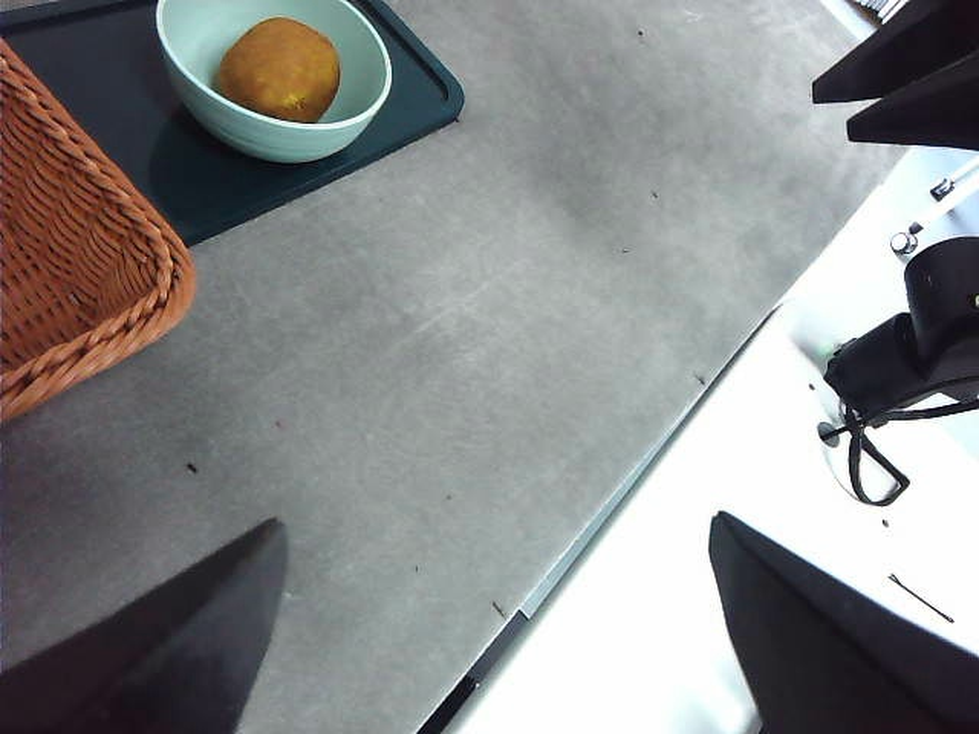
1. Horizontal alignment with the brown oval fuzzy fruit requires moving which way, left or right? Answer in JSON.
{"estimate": "left"}
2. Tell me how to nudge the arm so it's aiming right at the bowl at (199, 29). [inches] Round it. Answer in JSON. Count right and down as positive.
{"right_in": -7, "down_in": -4}
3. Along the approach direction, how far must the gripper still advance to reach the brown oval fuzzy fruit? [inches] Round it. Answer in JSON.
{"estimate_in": 12}
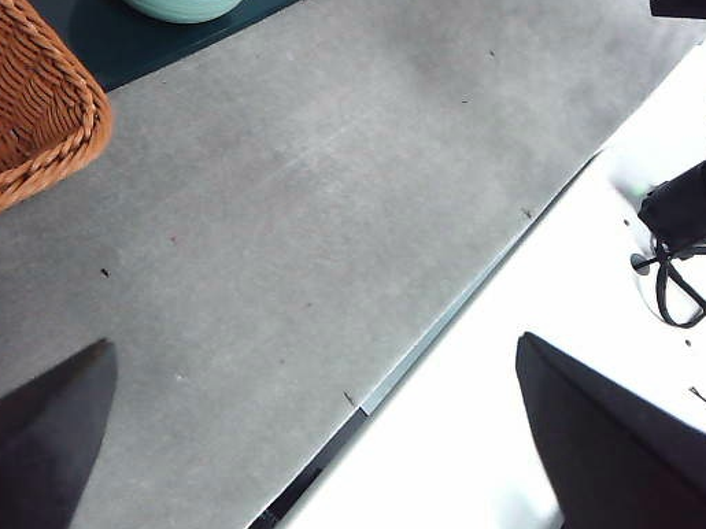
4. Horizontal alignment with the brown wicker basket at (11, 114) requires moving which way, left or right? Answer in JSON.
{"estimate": "left"}
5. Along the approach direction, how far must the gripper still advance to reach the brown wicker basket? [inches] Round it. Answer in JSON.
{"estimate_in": 10}
